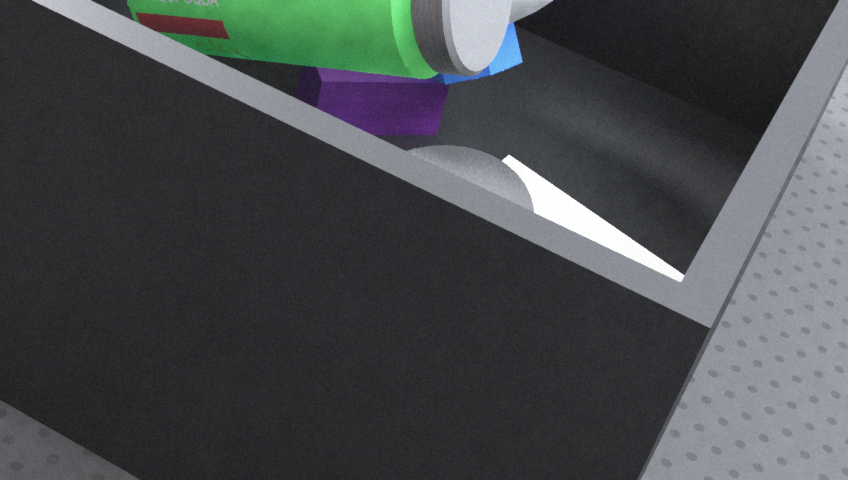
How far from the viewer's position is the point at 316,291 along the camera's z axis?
0.388m

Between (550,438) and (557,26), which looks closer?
(550,438)

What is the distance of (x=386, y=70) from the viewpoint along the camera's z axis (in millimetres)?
490

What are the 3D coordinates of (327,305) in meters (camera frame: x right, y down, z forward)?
(-0.028, 0.019, 0.389)

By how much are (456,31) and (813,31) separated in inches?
11.59

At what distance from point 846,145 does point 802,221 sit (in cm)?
9.0

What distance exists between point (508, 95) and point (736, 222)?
34.9 cm

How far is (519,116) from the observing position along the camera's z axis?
69.7cm

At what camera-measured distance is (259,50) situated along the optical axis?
0.506 metres

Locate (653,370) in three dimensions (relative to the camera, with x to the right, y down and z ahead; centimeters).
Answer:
(5.9, 3.4, 34.8)

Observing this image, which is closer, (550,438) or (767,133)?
(550,438)

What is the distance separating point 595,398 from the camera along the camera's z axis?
0.362 m

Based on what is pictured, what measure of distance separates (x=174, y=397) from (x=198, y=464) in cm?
2.8

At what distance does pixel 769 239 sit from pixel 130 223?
0.366 m

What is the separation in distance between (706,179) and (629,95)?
74mm

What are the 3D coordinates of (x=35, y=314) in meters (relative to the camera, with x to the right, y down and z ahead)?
(-0.130, 0.025, 0.452)

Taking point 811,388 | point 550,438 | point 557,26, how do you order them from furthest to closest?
1. point 557,26
2. point 811,388
3. point 550,438

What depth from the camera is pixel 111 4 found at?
0.584 metres

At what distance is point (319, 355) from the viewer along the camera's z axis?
40.1 centimetres

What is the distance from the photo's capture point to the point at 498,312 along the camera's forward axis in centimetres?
36.1

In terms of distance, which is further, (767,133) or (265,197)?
(767,133)

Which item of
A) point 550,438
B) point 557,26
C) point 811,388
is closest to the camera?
point 550,438

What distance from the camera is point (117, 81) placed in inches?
14.98
